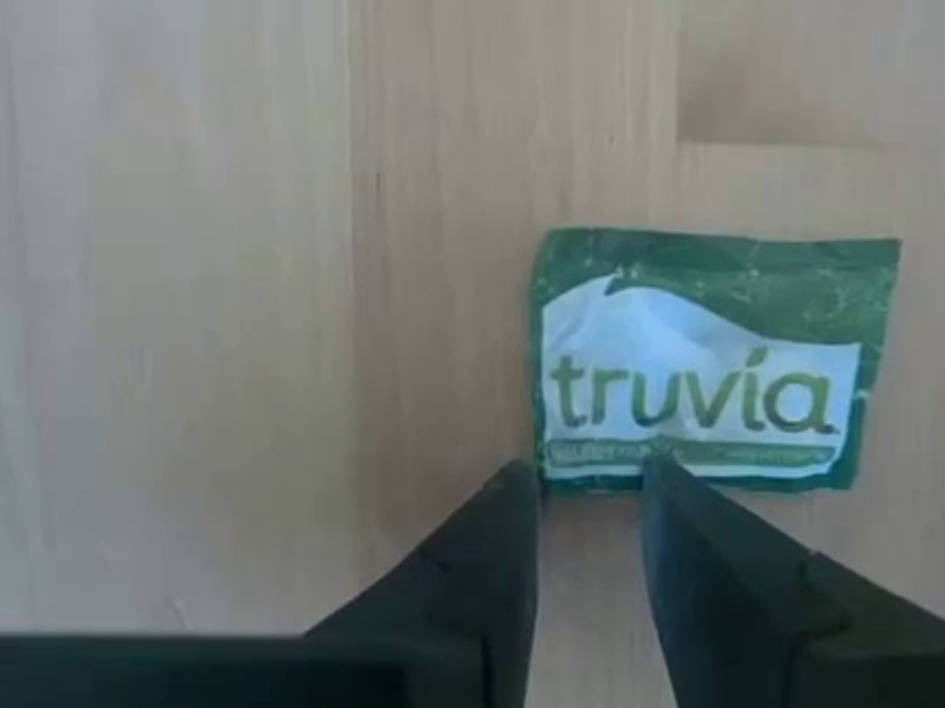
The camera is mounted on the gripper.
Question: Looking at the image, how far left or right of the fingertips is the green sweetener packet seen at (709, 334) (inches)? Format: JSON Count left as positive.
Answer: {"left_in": -0.6}

